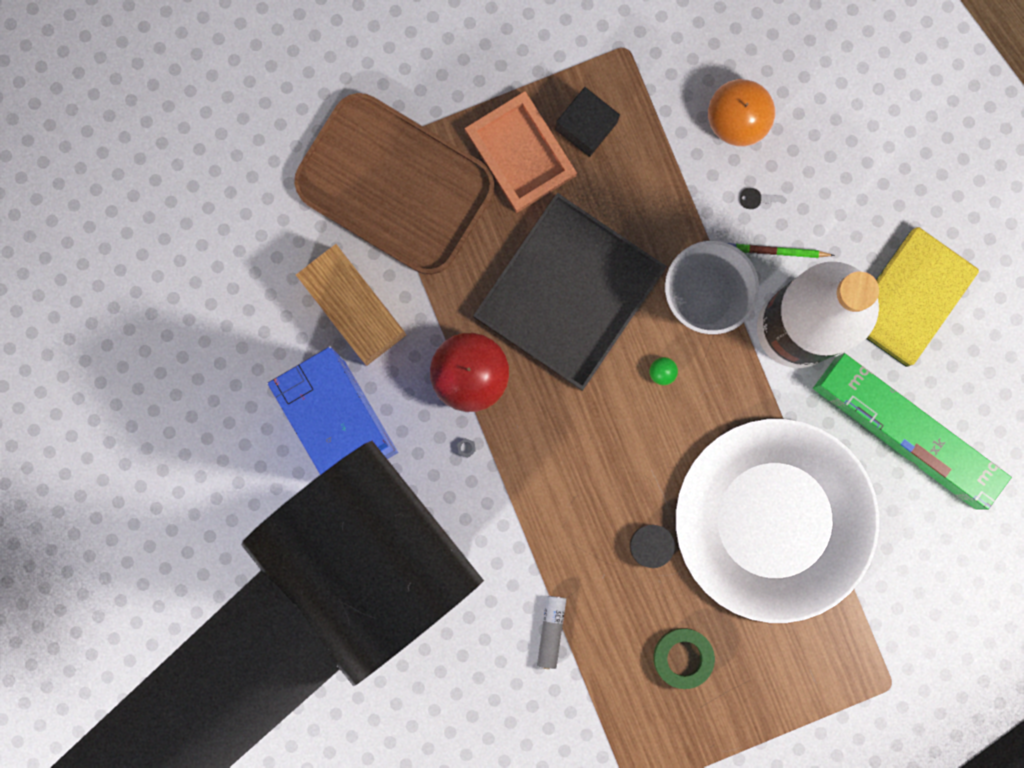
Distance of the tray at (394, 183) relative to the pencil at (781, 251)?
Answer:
37 cm
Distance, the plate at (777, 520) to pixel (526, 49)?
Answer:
50 cm
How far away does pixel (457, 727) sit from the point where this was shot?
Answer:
174 cm
